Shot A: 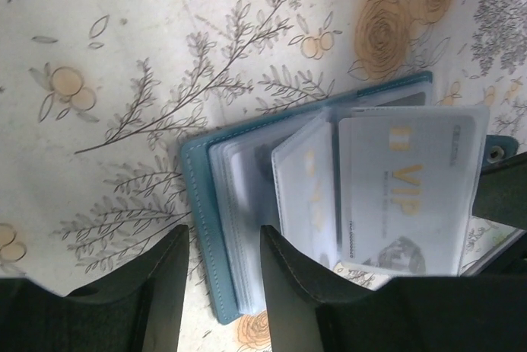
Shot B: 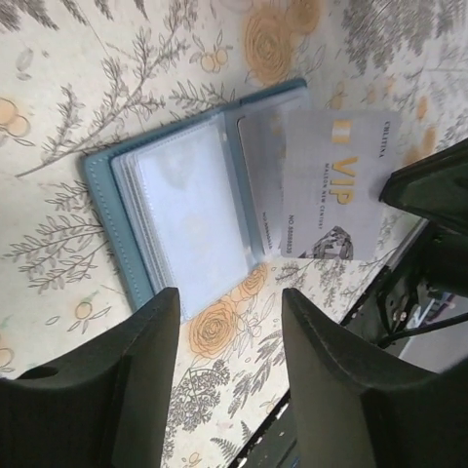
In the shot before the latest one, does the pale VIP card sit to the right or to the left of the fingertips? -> Right
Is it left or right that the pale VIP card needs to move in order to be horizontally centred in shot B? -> Left
